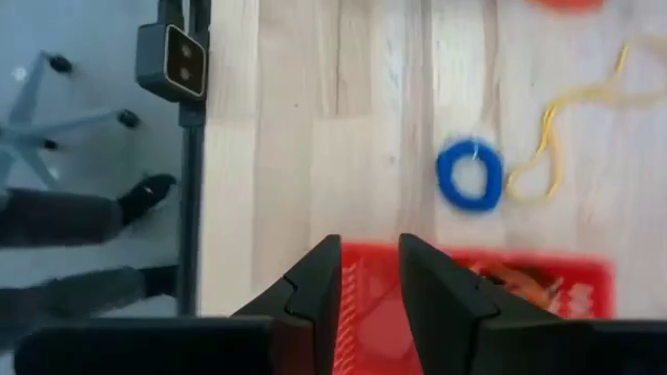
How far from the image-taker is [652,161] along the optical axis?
0.225m

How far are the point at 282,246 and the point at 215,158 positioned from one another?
0.092m

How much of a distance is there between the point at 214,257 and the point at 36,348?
0.249 meters

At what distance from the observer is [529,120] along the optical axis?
9.49 inches

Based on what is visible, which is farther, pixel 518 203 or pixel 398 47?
pixel 398 47

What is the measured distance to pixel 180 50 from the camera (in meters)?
0.251

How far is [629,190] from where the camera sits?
226 mm

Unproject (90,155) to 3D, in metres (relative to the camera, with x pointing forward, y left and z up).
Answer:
(1.245, 0.894, 0.116)

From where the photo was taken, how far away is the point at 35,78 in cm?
124.9

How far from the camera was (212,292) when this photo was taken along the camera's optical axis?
27.0 cm

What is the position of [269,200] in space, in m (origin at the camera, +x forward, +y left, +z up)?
(0.270, 0.051, -0.010)

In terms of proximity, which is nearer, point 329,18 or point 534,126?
point 534,126

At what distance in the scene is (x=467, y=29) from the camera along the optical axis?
0.834 ft

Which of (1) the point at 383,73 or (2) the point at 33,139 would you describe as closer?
(1) the point at 383,73

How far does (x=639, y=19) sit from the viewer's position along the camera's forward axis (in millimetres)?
234

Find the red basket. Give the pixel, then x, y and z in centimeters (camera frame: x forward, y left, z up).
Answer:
(384, 323), at (24.4, -3.7, -9.8)

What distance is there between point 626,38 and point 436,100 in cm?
13.4

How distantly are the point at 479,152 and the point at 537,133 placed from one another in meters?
0.043
